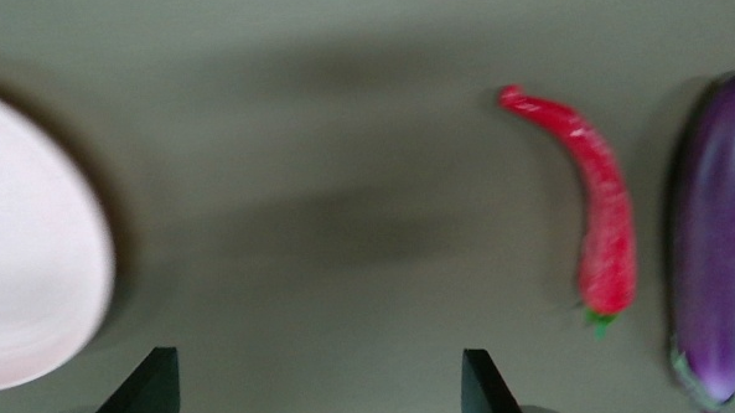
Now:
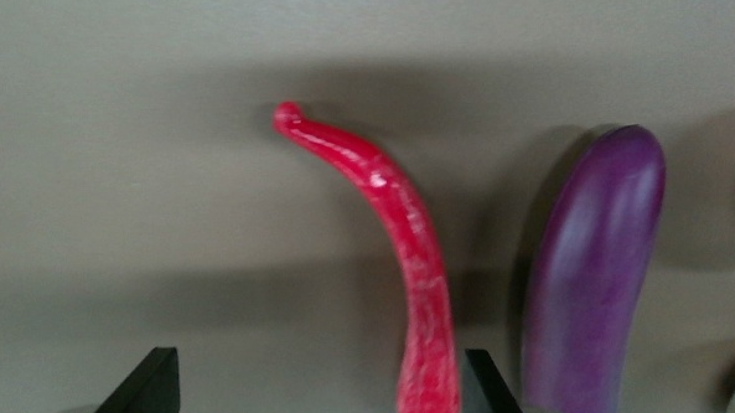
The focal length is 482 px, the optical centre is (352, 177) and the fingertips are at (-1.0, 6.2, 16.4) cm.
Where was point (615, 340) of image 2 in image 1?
out of view
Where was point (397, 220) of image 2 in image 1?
[591, 157]
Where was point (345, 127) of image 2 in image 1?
[550, 98]
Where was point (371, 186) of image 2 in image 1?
[572, 136]
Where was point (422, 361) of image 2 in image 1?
[609, 254]
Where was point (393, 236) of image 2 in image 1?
[588, 169]
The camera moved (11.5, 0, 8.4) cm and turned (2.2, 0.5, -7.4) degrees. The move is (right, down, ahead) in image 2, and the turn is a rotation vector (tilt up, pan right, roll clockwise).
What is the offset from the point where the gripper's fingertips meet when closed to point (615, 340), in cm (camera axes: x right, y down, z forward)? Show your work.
Same point in image 1: out of view, so can't triangulate
Depth ≈ 19.3 cm
Right of the camera ≈ 10.7 cm
Down from the camera ≈ 6.6 cm
From the fingertips = (right, down, depth) − fingertips = (10.7, 6.6, 19.3) − (-1.0, 6.2, 16.4) = (11.7, 0.4, 2.9) cm
Between the fingers? no
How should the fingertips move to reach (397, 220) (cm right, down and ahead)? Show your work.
Same point in image 1: (591, 157)
Lens distortion: small
Without the rotation = (591, 157) rotated by (-2.2, -0.5, 7.4) degrees = (585, 206)
Disparity in x = 585 − 397 = 188 px
Pixels from centre = 585 − 352 = 233 px
Depth = (focal length × move right − pixels from centre × move ahead) ÷ disparity = (482 × 11.5 − 233 × 8.4) ÷ 188 = (5543 − 1957.2) ÷ 188 = 3585.8 ÷ 188 = 19.1 cm
Right of the camera = (x − centre x) × depth ÷ focal length = (397 − 352) × 19.1 ÷ 482 = 1.8 cm
Down from the camera = (y − centre y) × depth ÷ focal length = (220 − 177) × 19.1 ÷ 482 = 1.7 cm
From the fingertips = (right, down, depth) − fingertips = (1.8, 1.7, 19.1) − (-1.0, 6.2, 16.4) = (2.8, -4.5, 2.7) cm
Between the fingers? no
